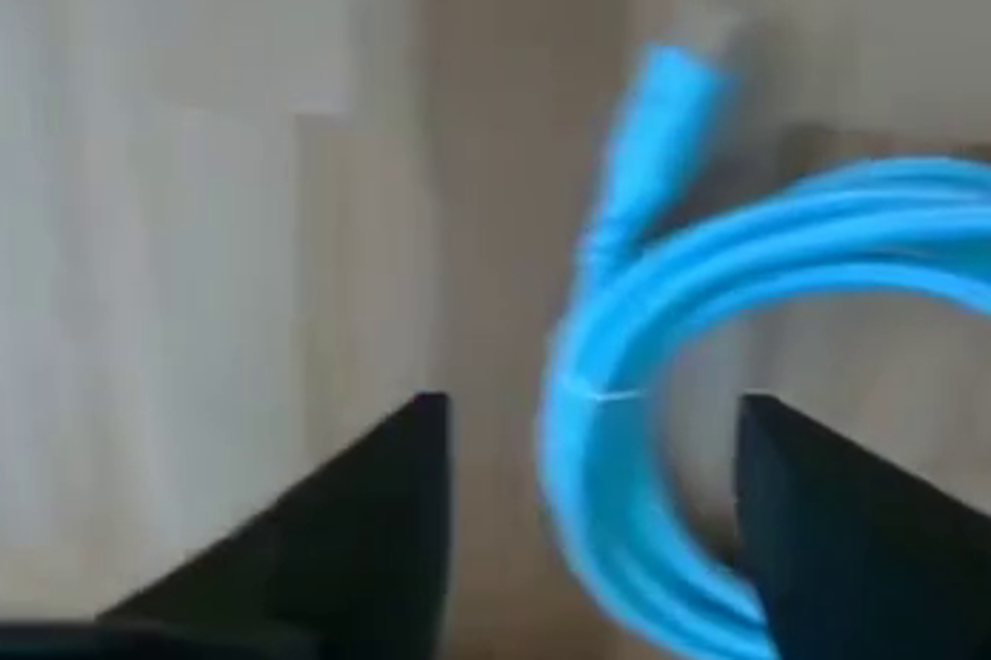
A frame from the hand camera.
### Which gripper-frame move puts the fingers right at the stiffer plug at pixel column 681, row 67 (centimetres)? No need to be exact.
Right 2 centimetres, up 4 centimetres, forward 8 centimetres.

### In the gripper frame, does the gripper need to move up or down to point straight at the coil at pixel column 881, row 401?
Down.

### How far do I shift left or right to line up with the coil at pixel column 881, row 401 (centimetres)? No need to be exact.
Right 7 centimetres.

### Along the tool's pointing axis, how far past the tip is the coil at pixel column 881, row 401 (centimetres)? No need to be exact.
~9 centimetres.

